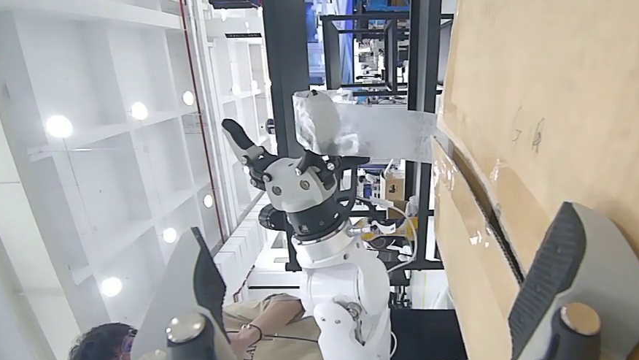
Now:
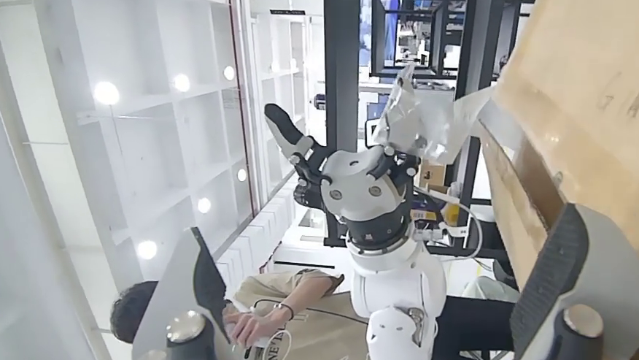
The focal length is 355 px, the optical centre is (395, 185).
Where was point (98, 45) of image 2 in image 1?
[47, 78]
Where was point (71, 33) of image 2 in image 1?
[18, 67]
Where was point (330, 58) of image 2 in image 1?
[275, 79]
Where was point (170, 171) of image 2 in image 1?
[131, 204]
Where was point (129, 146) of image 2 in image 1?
[85, 180]
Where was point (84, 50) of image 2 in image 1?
[33, 84]
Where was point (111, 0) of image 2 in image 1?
[59, 31]
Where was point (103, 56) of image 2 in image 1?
[53, 89]
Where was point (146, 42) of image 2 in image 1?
[99, 72]
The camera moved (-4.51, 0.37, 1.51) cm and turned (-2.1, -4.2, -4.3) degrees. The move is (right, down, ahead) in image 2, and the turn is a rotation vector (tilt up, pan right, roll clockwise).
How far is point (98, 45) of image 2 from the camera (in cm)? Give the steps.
Match in image 1: (47, 78)
Lens distortion: too large to triangulate
Depth ≈ 314.9 cm
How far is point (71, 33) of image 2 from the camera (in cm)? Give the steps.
Match in image 1: (18, 67)
Lens distortion: too large to triangulate
Depth ≈ 287.8 cm
